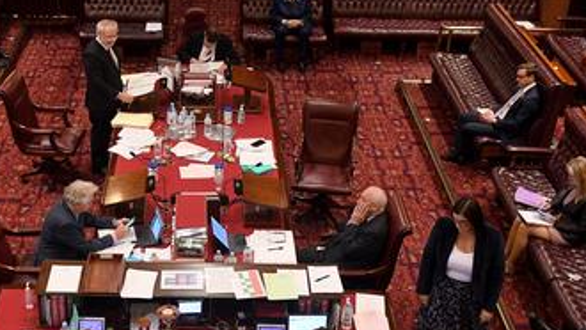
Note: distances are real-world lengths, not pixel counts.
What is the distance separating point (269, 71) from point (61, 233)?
6187mm

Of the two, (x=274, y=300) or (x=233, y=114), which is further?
(x=233, y=114)

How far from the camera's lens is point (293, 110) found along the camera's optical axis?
10.7 metres

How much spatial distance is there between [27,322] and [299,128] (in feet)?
17.2

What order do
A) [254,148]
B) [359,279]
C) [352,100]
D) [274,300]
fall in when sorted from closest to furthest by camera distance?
[274,300]
[359,279]
[254,148]
[352,100]

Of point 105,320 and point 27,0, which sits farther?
point 27,0

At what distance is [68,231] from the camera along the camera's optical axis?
6097 mm

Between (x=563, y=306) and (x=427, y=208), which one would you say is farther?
(x=427, y=208)

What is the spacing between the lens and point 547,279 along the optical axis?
23.1ft

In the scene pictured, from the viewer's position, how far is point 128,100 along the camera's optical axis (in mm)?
8410

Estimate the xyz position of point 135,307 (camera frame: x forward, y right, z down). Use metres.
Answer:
(5.43, -1.02, 0.93)

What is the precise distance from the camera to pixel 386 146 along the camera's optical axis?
393 inches

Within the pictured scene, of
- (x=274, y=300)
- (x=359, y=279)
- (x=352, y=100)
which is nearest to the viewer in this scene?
(x=274, y=300)

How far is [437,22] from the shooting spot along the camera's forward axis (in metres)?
12.7

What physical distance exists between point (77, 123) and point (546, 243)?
18.5 feet

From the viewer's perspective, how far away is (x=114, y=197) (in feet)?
21.3

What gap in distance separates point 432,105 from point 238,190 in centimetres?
499

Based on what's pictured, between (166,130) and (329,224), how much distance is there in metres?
1.86

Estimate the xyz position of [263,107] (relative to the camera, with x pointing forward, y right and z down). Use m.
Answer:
(8.60, -0.30, -0.59)

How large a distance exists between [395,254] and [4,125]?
562 centimetres

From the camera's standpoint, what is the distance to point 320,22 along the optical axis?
40.6 ft

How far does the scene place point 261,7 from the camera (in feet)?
40.4

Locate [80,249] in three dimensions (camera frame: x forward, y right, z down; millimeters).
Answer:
(6135, -1562, 621)
